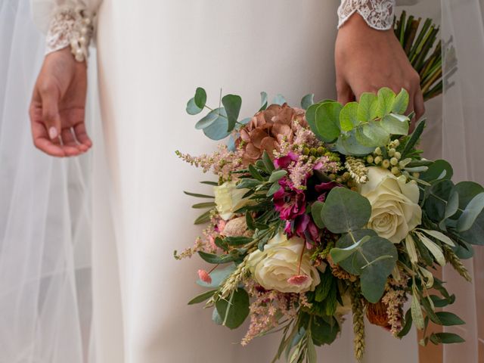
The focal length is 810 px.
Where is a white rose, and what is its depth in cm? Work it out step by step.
Location: (391, 204)
Edge pixels: (376, 166), (404, 237)
Span in pixels = √((404 - 376)² + (237 - 166)²) = 76 px
Real span ≈ 7.5 cm
Depth = focal length × real span / span in pixels = 810 × 7.5 / 76 = 79.9 cm
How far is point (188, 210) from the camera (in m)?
1.026
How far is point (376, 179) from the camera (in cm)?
81.3
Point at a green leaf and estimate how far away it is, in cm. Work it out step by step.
Location: (376, 266)
Edge pixels: (370, 302), (380, 237)
Span in pixels = √((380 - 370)² + (302 - 237)²) = 66 px
Real span ≈ 6.5 cm
Depth = focal length × real span / span in pixels = 810 × 6.5 / 66 = 79.8 cm
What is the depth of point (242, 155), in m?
0.891
